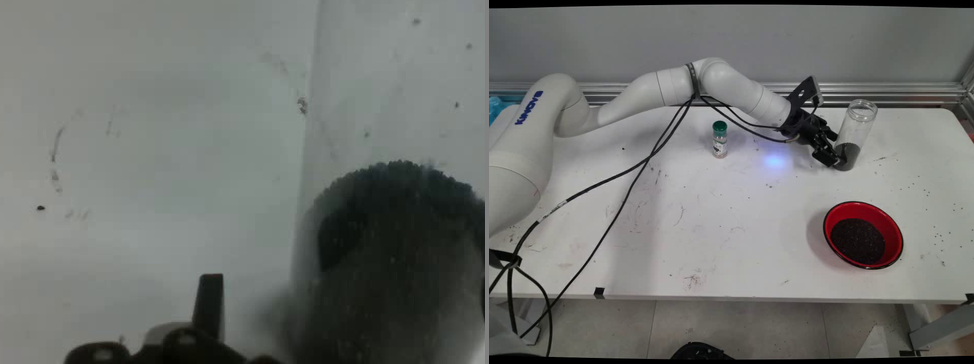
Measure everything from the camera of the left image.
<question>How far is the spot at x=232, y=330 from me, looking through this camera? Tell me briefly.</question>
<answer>Maybe 0.227 m.</answer>
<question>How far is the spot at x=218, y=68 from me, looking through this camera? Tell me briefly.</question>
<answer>Maybe 0.327 m.</answer>
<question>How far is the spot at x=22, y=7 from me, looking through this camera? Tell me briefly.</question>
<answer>Maybe 0.363 m.</answer>
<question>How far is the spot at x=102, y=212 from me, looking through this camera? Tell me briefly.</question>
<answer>Maybe 0.264 m.</answer>
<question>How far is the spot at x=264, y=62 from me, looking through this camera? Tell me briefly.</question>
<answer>Maybe 0.331 m.</answer>
